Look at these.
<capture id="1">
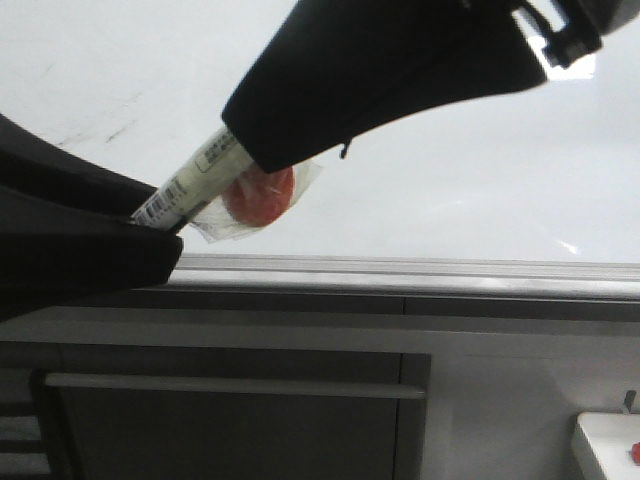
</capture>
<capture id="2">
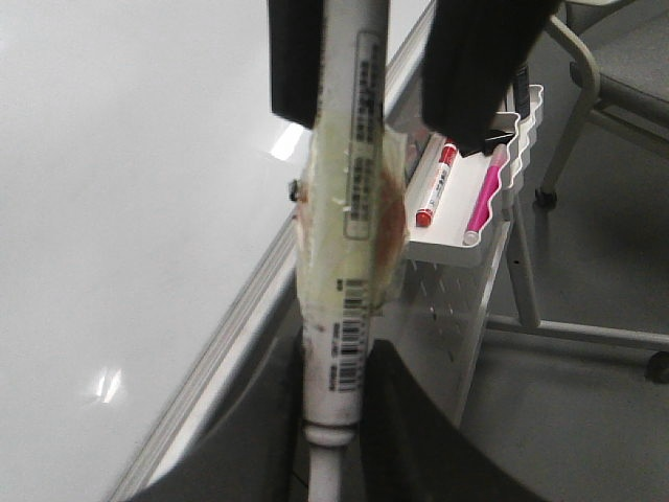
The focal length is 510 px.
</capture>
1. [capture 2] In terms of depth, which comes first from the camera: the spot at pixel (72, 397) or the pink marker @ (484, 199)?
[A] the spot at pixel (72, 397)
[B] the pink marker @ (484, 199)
[A] the spot at pixel (72, 397)
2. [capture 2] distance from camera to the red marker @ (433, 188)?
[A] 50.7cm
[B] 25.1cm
[A] 50.7cm
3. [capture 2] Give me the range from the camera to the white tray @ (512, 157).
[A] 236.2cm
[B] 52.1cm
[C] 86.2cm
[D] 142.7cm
[B] 52.1cm
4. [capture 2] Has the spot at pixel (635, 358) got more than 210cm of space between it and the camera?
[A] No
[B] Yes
[A] No
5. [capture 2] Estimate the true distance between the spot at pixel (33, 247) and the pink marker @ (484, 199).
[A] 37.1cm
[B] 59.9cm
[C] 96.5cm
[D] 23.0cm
[A] 37.1cm
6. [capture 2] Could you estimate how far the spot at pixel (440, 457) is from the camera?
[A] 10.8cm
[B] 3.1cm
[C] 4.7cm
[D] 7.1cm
[D] 7.1cm
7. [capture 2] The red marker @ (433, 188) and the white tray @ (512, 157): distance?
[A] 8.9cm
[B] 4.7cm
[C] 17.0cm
[A] 8.9cm
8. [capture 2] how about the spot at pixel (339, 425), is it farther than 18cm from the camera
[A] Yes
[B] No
[B] No
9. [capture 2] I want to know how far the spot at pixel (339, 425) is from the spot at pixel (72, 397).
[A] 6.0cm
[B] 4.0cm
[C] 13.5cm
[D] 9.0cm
[C] 13.5cm
